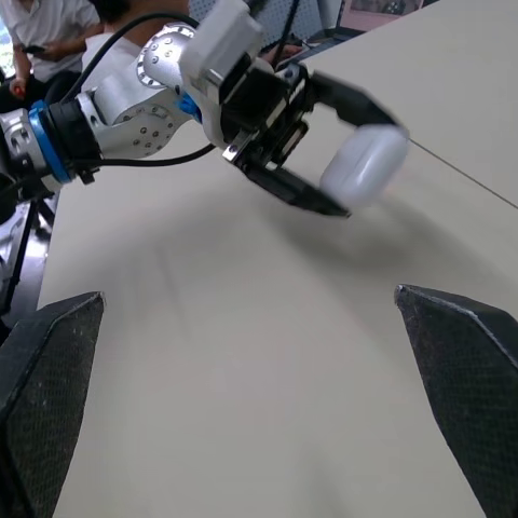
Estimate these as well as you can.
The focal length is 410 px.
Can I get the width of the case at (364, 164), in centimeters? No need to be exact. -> The case at (364, 164): about 4 cm.
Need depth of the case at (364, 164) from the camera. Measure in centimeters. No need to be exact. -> Looks like 23 cm.
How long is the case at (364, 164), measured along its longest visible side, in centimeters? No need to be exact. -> Somewhere around 5 cm.
